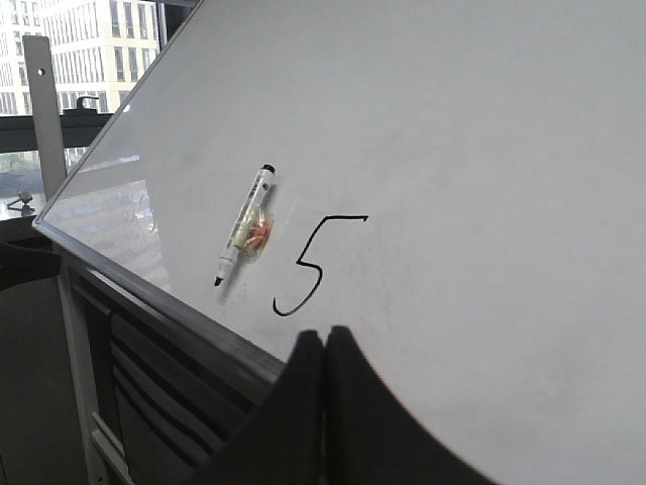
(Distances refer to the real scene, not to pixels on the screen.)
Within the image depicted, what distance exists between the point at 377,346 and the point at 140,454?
0.59m

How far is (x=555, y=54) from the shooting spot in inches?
15.15

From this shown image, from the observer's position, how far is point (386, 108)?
47.3 centimetres

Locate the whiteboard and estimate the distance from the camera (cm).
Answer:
(483, 151), 38.2 cm

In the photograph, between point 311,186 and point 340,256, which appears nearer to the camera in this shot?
point 340,256

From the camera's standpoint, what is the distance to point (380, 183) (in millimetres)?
433

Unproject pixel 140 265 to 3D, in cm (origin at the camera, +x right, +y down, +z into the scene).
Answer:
(-22.5, 4.0, 60.1)

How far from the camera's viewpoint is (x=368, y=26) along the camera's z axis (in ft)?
1.83

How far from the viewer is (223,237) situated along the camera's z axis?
528 mm

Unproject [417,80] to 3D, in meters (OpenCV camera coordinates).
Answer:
(0.085, -0.142, 0.467)

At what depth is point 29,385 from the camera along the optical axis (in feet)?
3.08

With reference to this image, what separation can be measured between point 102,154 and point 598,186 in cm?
78.8

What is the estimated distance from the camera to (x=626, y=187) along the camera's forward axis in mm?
304

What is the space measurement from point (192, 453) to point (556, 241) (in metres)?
0.50

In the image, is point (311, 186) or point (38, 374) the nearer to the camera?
point (311, 186)

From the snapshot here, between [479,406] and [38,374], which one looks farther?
[38,374]

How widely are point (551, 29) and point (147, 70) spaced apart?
30.00 inches

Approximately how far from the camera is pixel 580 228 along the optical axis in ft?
1.01
